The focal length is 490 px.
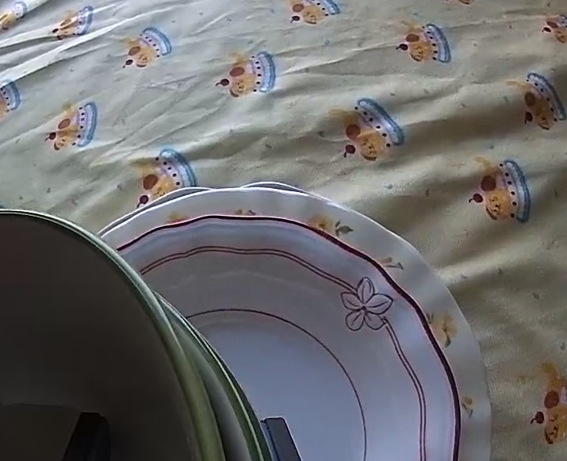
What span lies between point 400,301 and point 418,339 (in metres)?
0.015

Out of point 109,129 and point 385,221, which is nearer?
point 385,221

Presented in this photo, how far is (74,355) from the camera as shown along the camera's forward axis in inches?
3.93

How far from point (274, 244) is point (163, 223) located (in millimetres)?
51

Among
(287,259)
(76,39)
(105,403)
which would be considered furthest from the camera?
(76,39)

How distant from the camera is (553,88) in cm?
27.2

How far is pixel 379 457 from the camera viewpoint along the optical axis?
0.171 metres

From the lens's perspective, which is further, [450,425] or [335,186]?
[335,186]

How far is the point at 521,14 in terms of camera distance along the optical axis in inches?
12.05

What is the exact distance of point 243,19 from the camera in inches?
12.56

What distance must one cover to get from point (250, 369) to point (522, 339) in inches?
5.33

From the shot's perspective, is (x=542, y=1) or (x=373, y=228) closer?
(x=373, y=228)

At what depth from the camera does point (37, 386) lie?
105 millimetres

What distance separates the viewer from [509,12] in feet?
1.010

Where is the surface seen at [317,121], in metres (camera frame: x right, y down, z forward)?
(0.021, -0.061, 0.273)

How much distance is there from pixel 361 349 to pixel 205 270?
70 millimetres

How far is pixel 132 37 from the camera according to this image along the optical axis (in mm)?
324

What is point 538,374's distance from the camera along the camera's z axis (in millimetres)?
210

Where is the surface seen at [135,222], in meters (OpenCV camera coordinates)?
(-0.065, -0.004, 0.211)

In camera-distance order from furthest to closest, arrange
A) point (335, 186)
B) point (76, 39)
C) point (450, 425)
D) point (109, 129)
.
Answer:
1. point (76, 39)
2. point (109, 129)
3. point (335, 186)
4. point (450, 425)

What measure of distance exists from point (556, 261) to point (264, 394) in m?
0.168

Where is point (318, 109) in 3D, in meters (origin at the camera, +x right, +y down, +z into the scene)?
(0.022, -0.070, 0.277)

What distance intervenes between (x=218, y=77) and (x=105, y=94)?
0.076 metres
